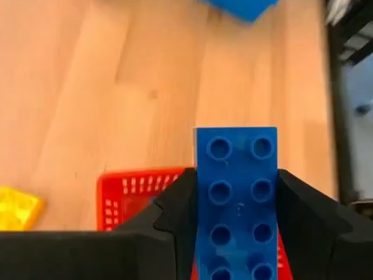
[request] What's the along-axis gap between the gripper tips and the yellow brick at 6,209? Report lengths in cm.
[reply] Looks like 8.1 cm.
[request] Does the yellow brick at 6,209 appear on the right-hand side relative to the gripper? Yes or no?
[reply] no
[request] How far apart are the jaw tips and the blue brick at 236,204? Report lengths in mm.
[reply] About 12 mm from the blue brick at 236,204.
